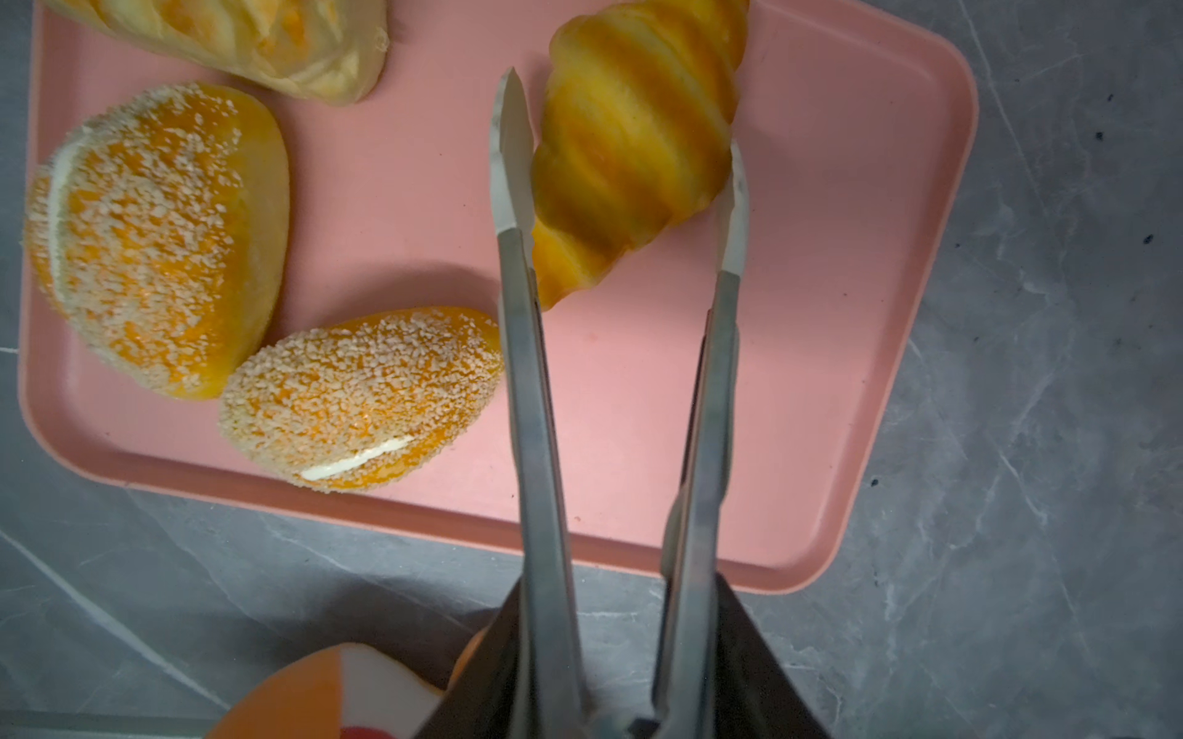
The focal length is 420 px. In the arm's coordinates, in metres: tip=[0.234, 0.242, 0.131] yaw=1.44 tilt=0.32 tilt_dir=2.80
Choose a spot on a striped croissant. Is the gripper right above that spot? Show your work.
Striped croissant: at (633, 140)
Spot straight below the gripper: (597, 424)
Error right in the image ≈ 0.011 m
Error up in the image ≈ 0.112 m
Image right, in the arm's axes = (cos(yaw), sin(yaw)) = (cos(1.44), sin(1.44)) = (0.130, 0.991)
Image up, in the arm's axes = (-sin(yaw), cos(yaw)) = (-0.991, 0.130)
Move = error right * image right + error up * image up = 0.011 * (0.130, 0.991) + 0.112 * (-0.991, 0.130) = (-0.110, 0.025) m
Target = tip + move = (0.234, 0.242) + (-0.110, 0.025) = (0.124, 0.267) m
Distance to move = sqrt((-0.110)^2 + 0.025^2) = 0.113 m
Lined up (within 0.02 m)? 0.113 >= 0.02, so no
